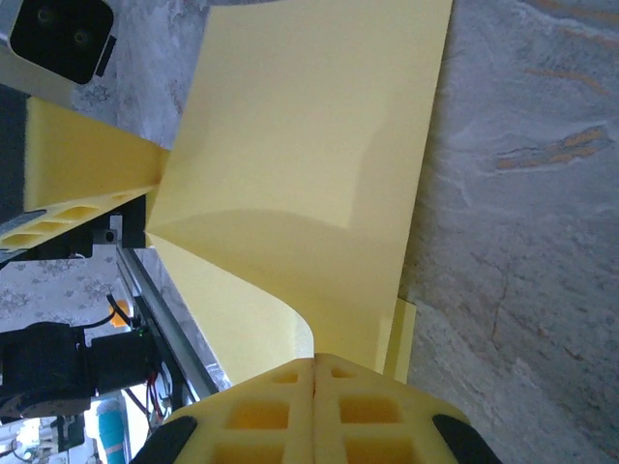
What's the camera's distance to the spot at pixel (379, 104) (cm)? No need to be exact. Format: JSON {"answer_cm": 12}
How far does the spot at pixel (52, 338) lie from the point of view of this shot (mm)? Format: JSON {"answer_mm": 376}
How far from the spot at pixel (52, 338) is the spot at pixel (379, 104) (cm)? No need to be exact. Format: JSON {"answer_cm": 41}
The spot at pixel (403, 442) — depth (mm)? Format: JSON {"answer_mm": 58}
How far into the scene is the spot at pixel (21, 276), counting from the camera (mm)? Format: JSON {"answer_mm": 619}
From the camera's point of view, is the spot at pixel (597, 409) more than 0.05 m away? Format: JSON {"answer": true}
